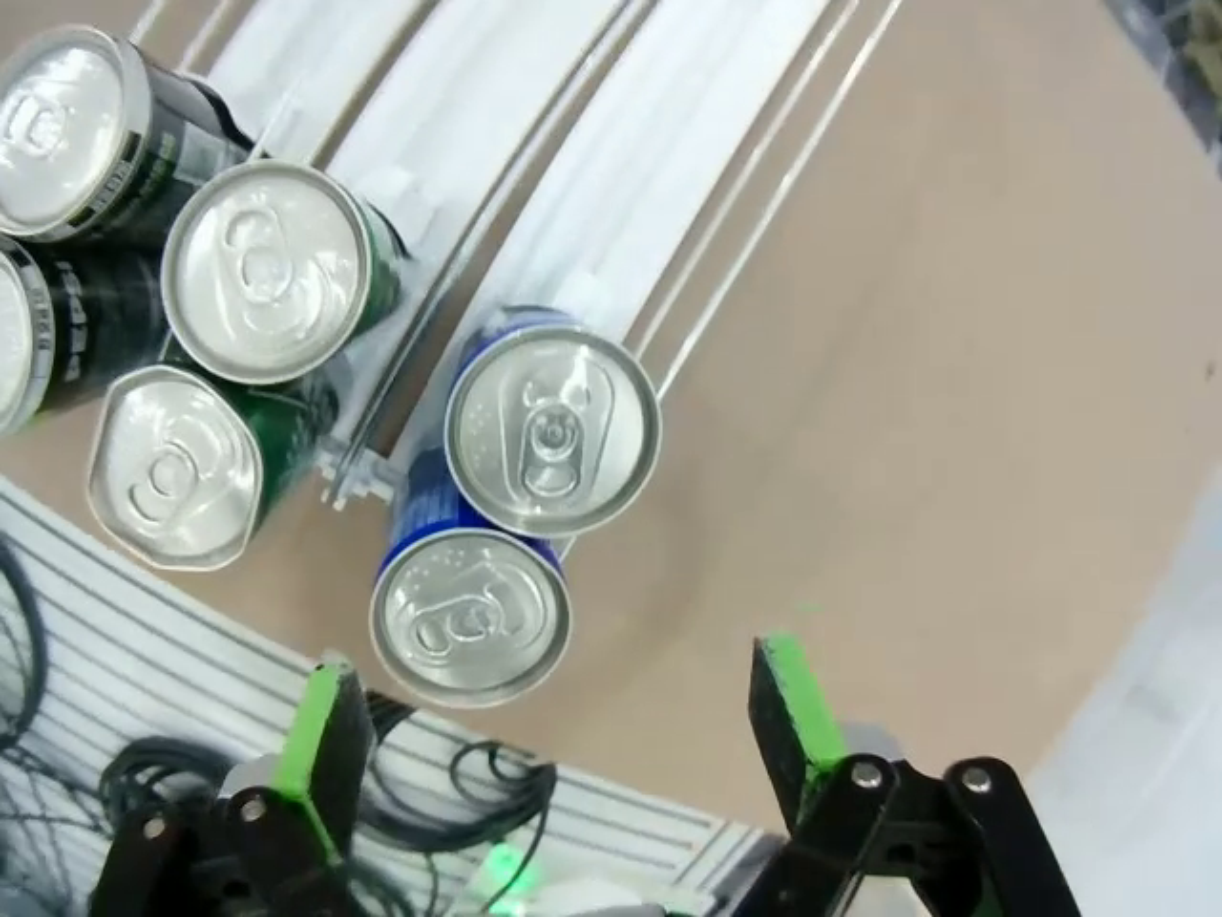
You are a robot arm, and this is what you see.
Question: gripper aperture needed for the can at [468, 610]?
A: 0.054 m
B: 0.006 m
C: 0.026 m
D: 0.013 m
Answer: A

